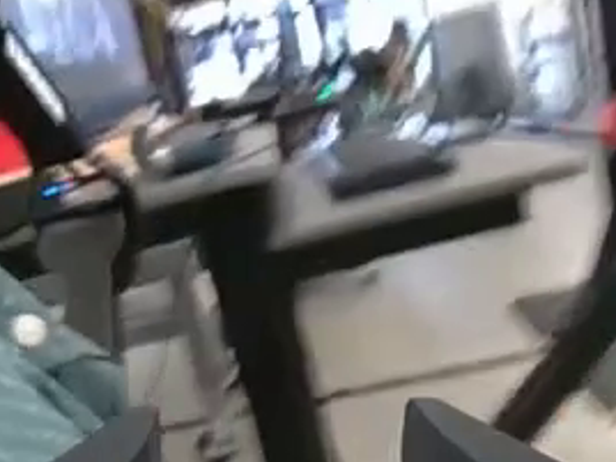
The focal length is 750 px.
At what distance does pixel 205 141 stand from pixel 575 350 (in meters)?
0.631

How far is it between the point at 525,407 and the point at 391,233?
431 millimetres

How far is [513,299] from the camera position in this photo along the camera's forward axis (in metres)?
3.013

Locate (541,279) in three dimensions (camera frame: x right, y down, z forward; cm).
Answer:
(95.0, 20.6, 318.1)

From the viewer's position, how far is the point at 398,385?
249.3cm

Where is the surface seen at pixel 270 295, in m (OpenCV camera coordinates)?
(-0.047, 0.077, 0.885)

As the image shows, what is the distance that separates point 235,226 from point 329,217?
11.1 cm

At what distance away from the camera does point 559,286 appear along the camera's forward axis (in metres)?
3.046

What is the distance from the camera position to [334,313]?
332.5 centimetres

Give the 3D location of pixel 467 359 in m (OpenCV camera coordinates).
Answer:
(0.535, 0.441, 2.570)

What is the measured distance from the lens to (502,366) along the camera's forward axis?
2.455 meters

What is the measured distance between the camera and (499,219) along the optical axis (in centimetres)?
85.2

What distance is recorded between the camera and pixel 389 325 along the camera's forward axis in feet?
10.032

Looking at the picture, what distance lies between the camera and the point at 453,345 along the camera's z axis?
2.711 m

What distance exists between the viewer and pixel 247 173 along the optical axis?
83.9 cm
